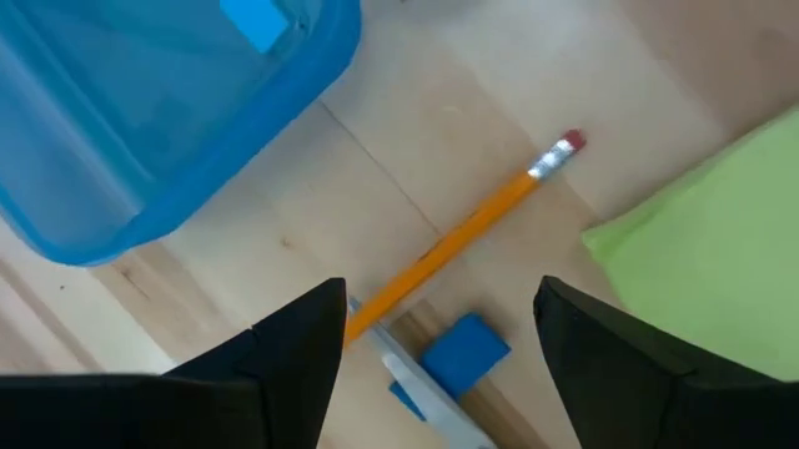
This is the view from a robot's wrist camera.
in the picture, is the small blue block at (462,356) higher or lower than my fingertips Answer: lower
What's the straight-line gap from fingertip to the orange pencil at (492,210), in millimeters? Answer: 39 millimeters
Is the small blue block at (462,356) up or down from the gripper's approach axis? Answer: down
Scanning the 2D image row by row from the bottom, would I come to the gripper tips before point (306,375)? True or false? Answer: false
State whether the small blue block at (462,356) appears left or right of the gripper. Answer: right
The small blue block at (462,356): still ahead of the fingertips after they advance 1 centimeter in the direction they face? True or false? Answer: true
